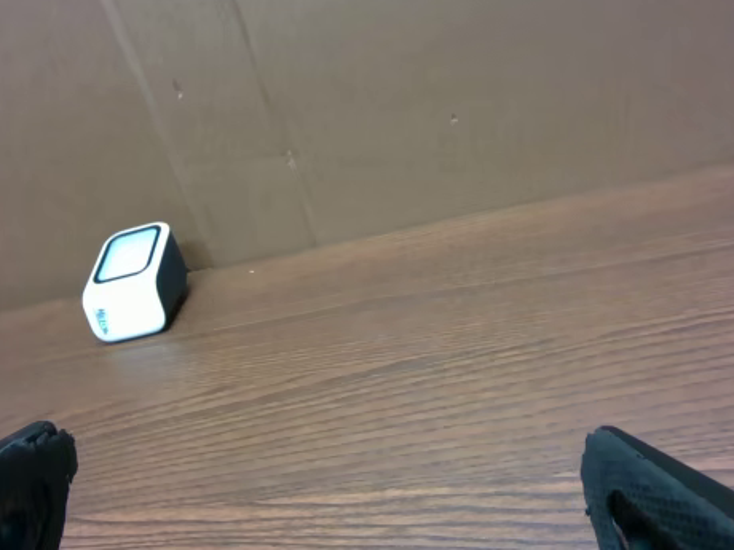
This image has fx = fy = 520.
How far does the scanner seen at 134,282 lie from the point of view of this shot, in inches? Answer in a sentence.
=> From where the picture was taken, the scanner seen at 134,282 is about 21.7 inches away.
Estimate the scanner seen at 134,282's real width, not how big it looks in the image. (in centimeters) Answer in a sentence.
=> From the image, the width of the scanner seen at 134,282 is estimated at 12.2 centimeters.
